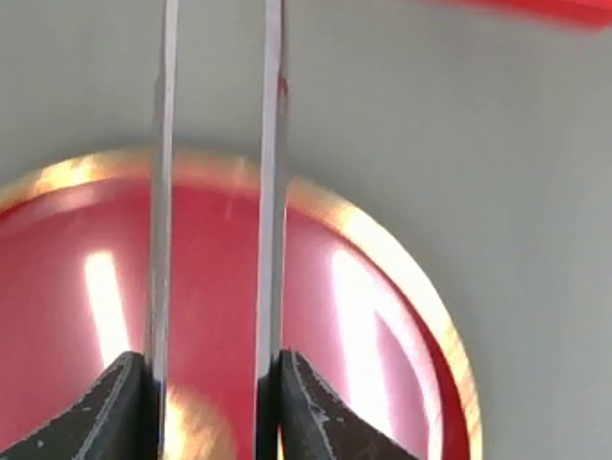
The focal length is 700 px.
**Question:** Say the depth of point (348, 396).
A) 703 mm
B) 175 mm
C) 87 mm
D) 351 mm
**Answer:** D

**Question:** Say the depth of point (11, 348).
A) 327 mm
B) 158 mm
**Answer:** A

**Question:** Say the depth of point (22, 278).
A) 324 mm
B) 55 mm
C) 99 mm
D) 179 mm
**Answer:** A

